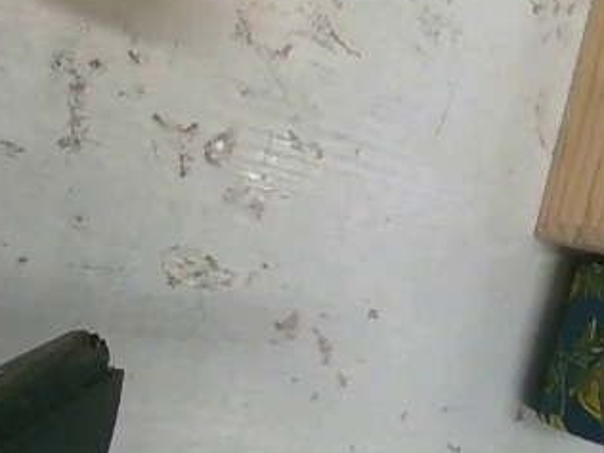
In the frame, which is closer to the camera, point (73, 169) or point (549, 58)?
point (73, 169)

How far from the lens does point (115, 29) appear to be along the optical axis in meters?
0.199

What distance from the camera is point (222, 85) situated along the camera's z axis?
218 millimetres

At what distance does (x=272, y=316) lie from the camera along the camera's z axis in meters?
0.237

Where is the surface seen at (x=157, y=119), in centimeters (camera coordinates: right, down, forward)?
(-3.5, -2.6, 20.8)

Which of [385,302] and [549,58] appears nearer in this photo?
[385,302]

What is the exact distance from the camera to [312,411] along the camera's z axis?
0.251 metres

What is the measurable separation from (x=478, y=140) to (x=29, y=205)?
0.150 metres

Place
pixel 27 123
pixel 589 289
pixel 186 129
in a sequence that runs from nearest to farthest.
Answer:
pixel 27 123, pixel 186 129, pixel 589 289

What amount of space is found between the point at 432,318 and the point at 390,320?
1.9 centimetres

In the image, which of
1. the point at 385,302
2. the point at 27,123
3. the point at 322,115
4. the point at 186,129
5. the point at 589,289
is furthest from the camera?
the point at 589,289

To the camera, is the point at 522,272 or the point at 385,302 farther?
the point at 522,272

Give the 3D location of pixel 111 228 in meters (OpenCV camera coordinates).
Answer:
(-0.045, 0.001, 0.205)

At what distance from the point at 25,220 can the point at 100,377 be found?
0.200 feet

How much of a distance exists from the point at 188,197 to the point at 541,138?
146 millimetres

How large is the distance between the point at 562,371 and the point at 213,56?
17.1cm

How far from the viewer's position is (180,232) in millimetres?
216

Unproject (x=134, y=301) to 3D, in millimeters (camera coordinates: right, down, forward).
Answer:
(-41, 19, 211)

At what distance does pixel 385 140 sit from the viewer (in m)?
0.254

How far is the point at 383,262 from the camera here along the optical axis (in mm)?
260

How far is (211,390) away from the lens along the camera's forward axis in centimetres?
22.8

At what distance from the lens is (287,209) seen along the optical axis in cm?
23.5

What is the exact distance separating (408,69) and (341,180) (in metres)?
0.042
